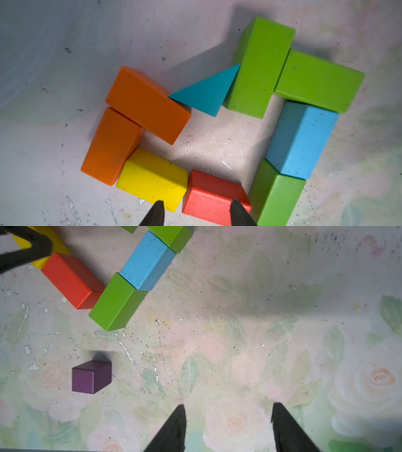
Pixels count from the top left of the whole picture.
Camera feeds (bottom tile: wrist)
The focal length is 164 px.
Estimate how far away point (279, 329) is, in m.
0.21
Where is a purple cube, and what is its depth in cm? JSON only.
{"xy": [92, 376], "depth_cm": 20.2}
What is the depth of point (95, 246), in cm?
21.8
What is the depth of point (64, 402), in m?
0.24
